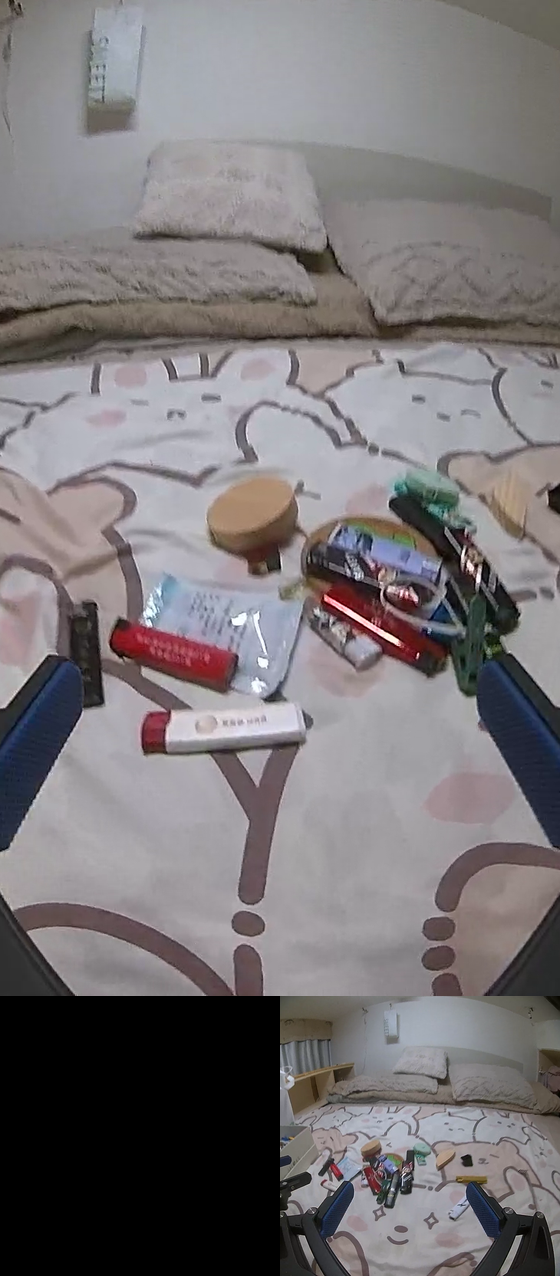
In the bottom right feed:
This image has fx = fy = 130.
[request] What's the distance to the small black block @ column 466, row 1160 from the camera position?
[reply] It's roughly 13.2 inches from the lens.
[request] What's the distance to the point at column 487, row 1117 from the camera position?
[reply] It's roughly 23.6 inches from the lens.
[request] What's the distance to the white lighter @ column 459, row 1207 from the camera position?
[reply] It's roughly 8.9 inches from the lens.
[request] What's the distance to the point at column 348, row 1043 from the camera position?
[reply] It's roughly 39.6 inches from the lens.
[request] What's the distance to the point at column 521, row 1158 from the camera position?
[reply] It's roughly 13.4 inches from the lens.
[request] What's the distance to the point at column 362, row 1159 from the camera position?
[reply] It's roughly 14.5 inches from the lens.
